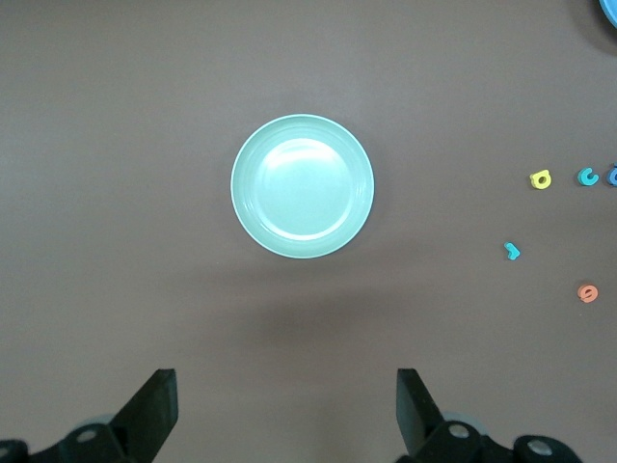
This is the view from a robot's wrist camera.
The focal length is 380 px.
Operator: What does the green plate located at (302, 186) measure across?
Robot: 19.6 cm.
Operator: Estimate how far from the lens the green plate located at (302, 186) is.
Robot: 53.3 cm.
